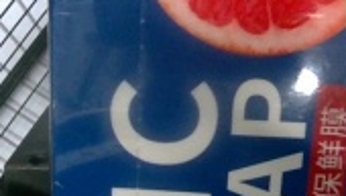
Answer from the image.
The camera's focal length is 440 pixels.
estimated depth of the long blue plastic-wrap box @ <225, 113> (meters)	0.055
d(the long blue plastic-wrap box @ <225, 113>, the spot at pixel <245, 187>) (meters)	0.010
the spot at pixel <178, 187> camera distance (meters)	0.057
